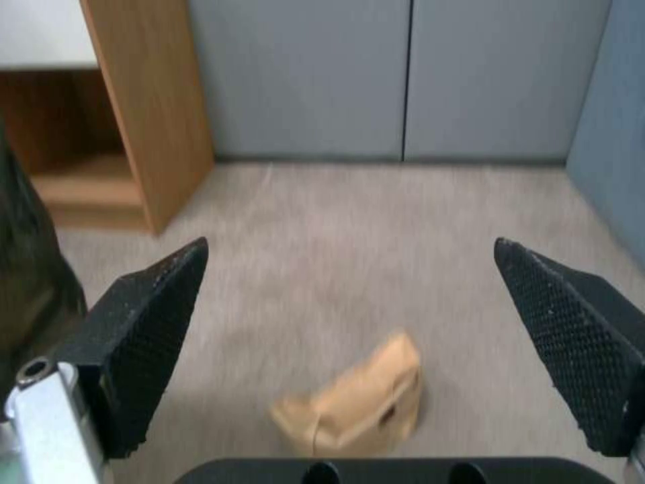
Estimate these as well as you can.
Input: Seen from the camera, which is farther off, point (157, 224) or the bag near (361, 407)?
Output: Point (157, 224)
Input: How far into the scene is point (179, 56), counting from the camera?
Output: About 76.9 centimetres
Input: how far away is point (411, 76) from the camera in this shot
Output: About 80.9 centimetres
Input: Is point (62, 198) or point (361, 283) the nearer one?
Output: Point (361, 283)
